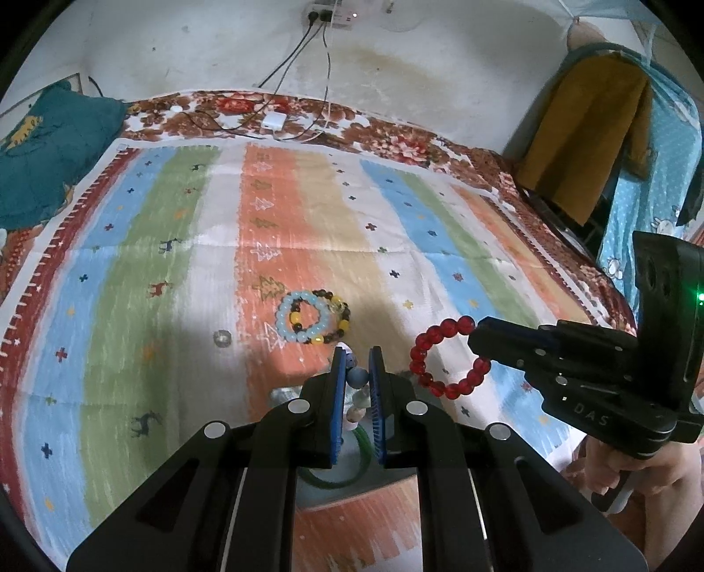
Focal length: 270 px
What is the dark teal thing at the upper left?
a pillow or cushion
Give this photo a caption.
Two hand-held grippers work with beaded bracelets over a colourful striped bed cover.
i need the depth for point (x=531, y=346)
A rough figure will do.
13cm
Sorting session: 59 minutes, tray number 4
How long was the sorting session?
59 minutes
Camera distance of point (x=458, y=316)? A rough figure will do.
39cm
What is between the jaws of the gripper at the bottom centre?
a string of pale and grey-blue beads
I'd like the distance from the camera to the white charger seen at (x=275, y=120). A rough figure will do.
72cm
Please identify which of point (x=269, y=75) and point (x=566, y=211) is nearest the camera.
point (x=269, y=75)
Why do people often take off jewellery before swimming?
It could slip off and get lost, or be damaged by the water.
